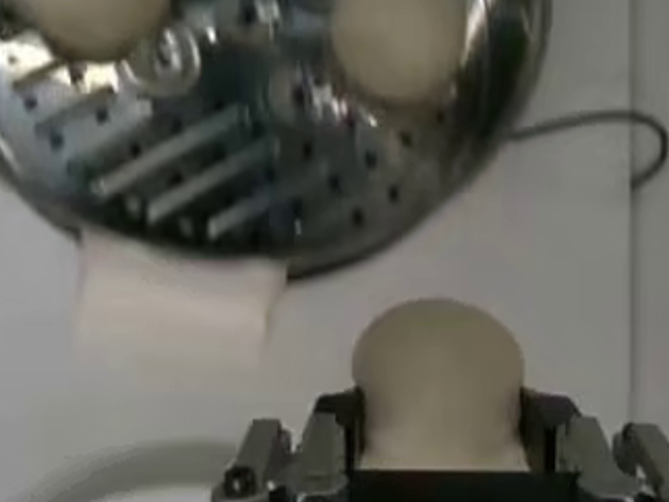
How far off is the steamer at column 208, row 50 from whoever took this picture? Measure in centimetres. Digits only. 37.4
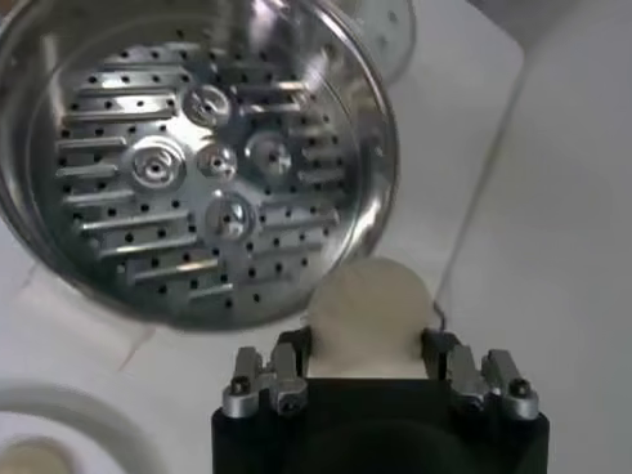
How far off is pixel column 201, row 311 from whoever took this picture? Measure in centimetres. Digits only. 36.4
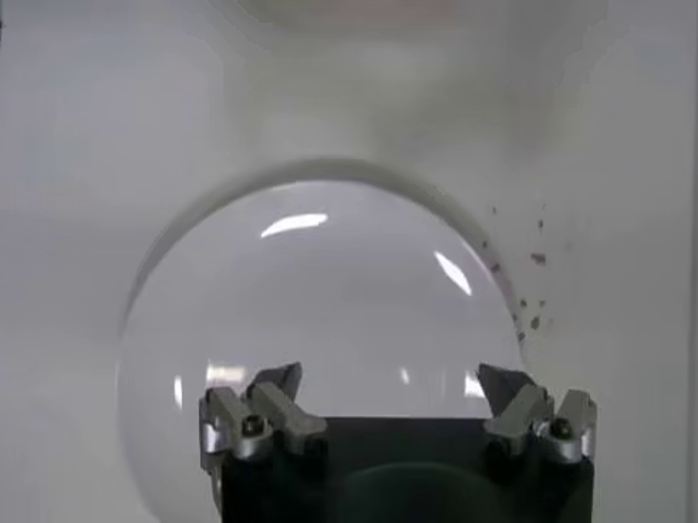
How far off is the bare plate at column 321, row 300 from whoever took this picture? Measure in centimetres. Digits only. 38.3
